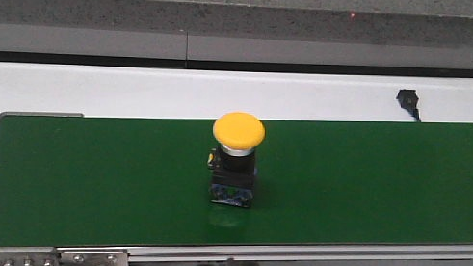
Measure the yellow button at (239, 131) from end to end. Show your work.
Physical size ~ 3.7 cm
Edge pixels: (213, 131), (264, 131)
Apparent size = 264 - 213 = 51 px
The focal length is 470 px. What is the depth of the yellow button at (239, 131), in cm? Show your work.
Distance = focal length * physical size / apparent size = 470 * 3.7 / 51 = 34.1 cm
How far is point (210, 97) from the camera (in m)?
0.59
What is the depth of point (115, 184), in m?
0.40
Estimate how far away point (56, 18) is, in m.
0.57
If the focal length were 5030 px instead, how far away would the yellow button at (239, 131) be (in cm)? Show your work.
Distance = focal length * physical size / apparent size = 5030 * 3.7 / 51 = 364.9 cm
